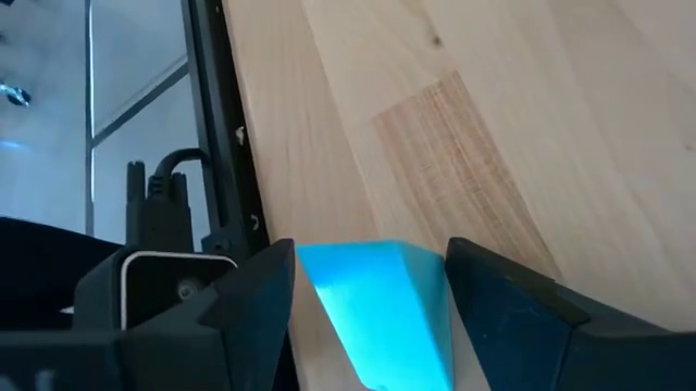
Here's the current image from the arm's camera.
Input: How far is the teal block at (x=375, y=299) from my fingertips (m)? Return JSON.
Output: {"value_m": 0.021}
